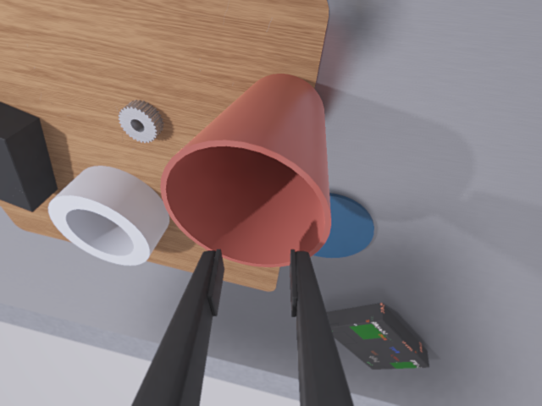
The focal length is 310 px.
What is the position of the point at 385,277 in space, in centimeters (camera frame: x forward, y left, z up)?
(35.3, -13.3, -8.7)

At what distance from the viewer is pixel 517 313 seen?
1.130 feet

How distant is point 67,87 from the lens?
0.266 meters

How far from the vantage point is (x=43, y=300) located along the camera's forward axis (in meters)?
0.682

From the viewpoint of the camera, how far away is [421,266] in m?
0.325

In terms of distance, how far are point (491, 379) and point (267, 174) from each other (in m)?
0.504

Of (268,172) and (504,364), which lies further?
(504,364)

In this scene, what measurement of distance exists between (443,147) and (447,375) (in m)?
0.440

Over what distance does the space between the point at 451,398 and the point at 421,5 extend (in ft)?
2.130

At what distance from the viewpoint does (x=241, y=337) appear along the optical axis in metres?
0.575

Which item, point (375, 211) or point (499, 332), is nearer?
point (375, 211)

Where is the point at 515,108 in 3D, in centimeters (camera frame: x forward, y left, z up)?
(20.0, -16.0, 6.2)

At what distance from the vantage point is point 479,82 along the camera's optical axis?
0.194 m

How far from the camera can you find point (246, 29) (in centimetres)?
20.2

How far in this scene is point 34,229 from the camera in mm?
460

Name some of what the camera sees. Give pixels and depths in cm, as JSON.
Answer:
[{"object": "cup", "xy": [255, 184], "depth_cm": 23.0}, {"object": "coaster", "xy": [346, 228], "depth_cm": 30.4}, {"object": "box", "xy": [24, 160], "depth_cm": 30.0}, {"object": "gear", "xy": [143, 115], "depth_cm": 25.2}]

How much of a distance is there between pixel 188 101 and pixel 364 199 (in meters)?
0.175

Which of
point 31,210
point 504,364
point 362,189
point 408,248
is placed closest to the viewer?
point 362,189
